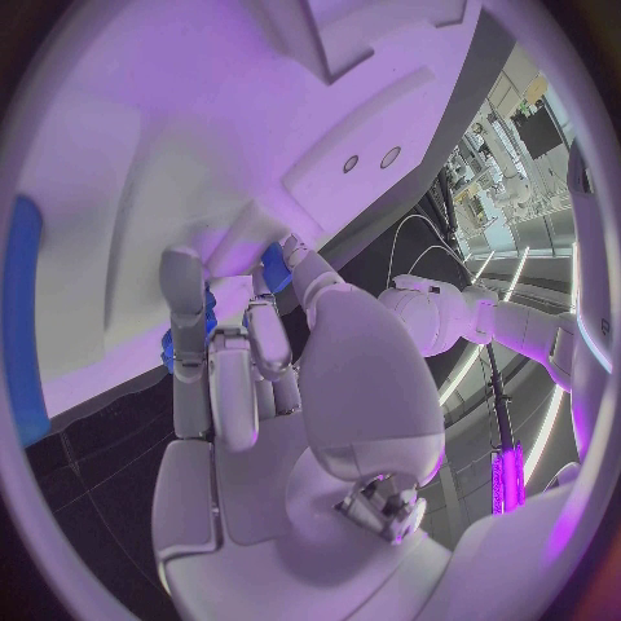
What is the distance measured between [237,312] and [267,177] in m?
0.179

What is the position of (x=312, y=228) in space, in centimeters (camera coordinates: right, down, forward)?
(0.8, -6.3, 16.1)

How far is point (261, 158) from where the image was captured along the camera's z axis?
6.6 centimetres

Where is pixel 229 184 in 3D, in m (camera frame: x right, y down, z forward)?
(-0.034, -0.046, 0.067)

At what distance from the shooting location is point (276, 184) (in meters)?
0.086

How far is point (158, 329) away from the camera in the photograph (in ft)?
0.380

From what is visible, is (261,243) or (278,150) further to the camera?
(261,243)

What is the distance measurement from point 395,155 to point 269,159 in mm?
113

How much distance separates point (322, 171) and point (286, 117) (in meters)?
0.038

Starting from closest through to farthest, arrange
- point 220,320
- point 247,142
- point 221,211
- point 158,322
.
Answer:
point 247,142, point 221,211, point 158,322, point 220,320

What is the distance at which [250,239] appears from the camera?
0.340 ft

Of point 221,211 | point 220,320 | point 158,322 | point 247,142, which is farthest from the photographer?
point 220,320

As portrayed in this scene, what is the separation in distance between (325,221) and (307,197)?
52 millimetres

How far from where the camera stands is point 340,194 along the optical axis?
126 mm

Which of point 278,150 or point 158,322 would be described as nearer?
point 278,150

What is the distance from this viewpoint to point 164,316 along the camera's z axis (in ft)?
0.361

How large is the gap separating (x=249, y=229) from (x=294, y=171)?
37mm

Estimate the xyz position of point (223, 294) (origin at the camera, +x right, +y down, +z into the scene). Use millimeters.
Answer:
(-79, -12, 158)

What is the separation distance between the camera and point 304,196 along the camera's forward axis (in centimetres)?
9.9

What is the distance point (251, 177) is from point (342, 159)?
0.054m

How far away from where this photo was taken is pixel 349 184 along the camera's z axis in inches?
4.70

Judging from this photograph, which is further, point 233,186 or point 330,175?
point 330,175

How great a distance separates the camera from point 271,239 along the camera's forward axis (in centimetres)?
12.2
